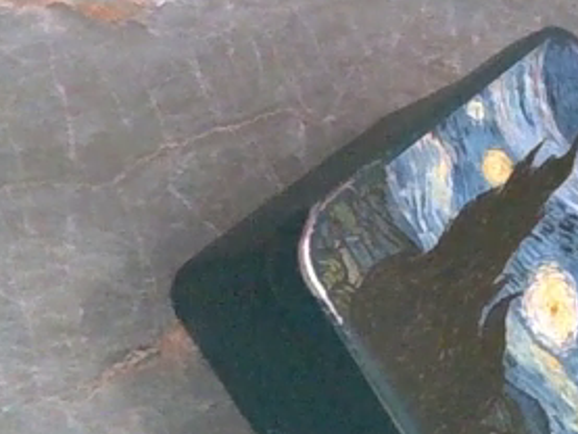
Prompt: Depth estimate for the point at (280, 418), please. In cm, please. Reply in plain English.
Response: From the viewpoint of this photo, the point at (280, 418) is 22.4 cm away.

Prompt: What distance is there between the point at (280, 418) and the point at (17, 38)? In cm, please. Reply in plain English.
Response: The point at (280, 418) and the point at (17, 38) sit about 12.8 cm from each other.

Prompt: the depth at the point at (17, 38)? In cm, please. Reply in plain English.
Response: The point at (17, 38) lies at roughly 23.1 cm from the camera.

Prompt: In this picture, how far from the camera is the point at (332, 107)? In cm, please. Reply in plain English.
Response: In camera coordinates, the point at (332, 107) has a depth of 28.7 cm.

